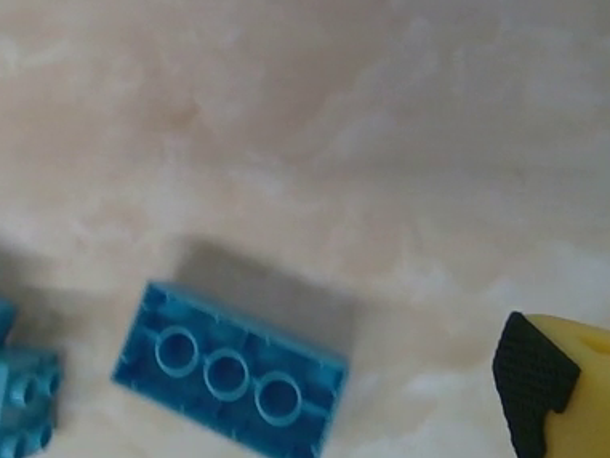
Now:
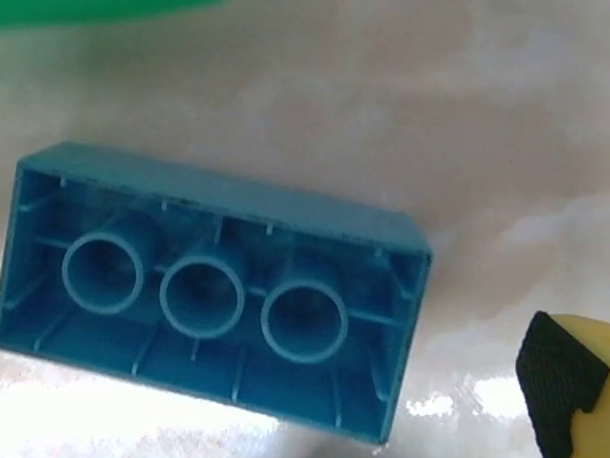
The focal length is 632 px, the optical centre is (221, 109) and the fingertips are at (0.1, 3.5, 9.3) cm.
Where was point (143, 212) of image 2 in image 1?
[204, 325]
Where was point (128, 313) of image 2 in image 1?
[184, 383]
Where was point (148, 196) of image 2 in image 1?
[209, 313]
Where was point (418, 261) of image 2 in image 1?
[342, 375]
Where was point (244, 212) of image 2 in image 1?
[257, 331]
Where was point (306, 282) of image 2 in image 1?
[284, 378]
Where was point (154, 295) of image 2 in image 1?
[201, 371]
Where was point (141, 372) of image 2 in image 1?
[186, 411]
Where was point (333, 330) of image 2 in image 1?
[294, 411]
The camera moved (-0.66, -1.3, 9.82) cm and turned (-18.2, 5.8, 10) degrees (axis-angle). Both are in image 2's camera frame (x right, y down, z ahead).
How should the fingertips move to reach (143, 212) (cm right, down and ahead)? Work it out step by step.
Same point in image 1: (204, 325)
Lens distortion: small
Corrected for the turn = (204, 325) rotated by (18.2, -5.8, -10) degrees = (161, 123)
Parallax in y = 123 - 212 = -89 px
Pixels from centre = 123 - 109 = 14 px
Depth = (focal length × move down - pixels from centre × move ahead) / parallax = (632 × (-1.3) - 14 × 9.82) / (-89) = (-821.6 - 137.48) / (-89) = -959.08 / (-89) = 10.8 cm
Right of the camera = (x - centre x) × depth / focal length = (143 - 221) × 10.8 / 632 = -1.3 cm
Down from the camera = (y - centre y) × depth / focal length = (212 - 109) × 10.8 / 632 = 1.8 cm
From the fingertips = (right, down, depth) - fingertips = (-1.3, 1.8, 10.8) - (0.1, 3.5, 9.3) = (-1.4, -1.7, 1.5) cm
If I closed now, would that point be between the fingertips? no
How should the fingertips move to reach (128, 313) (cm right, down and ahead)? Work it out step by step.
Same point in image 1: (184, 383)
Lens distortion: small
Corrected for the turn = (184, 383) rotated by (18.2, -5.8, -10) degrees = (153, 176)
Parallax in y = 176 - 313 = -137 px
Pixels from centre = 176 - 109 = 67 px
Depth = (focal length × move down - pixels from centre × move ahead) / parallax = (632 × (-1.3) - 67 × 9.82) / (-137) = (-821.6 - 657.94) / (-137) = -1479.54 / (-137) = 10.8 cm
Right of the camera = (x - centre x) × depth / focal length = (128 - 221) × 10.8 / 632 = -1.6 cm
Down from the camera = (y - centre y) × depth / focal length = (313 - 109) × 10.8 / 632 = 3.5 cm
From the fingertips = (right, down, depth) - fingertips = (-1.6, 3.5, 10.8) - (0.1, 3.5, 9.3) = (-1.7, 0.0, 1.5) cm
If I closed now, would that point be between the fingertips? maybe
